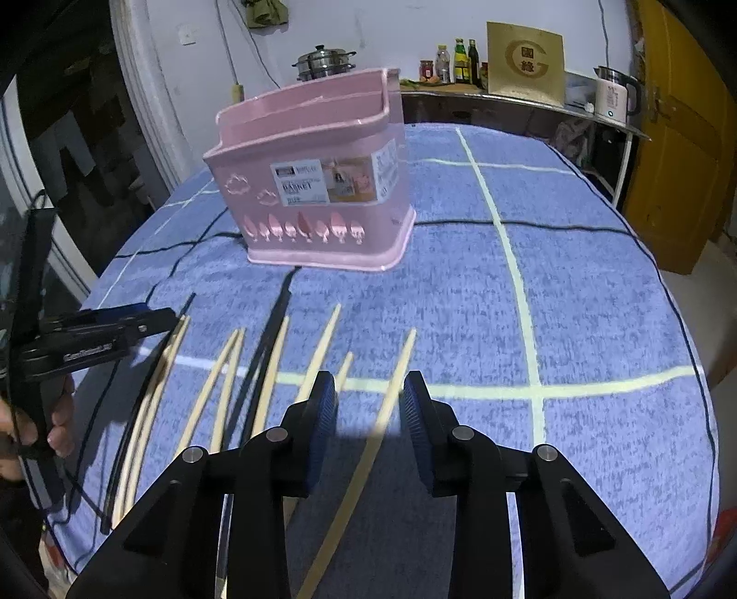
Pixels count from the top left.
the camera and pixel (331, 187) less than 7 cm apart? Nope.
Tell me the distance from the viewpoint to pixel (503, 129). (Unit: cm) Depth: 106.7 cm.
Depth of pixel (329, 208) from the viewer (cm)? I'd say 18.2 cm.
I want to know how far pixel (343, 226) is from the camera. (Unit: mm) I'd say 192 mm.
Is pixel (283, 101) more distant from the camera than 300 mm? Nope.
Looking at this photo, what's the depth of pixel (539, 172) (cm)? It's 29.0 cm away.
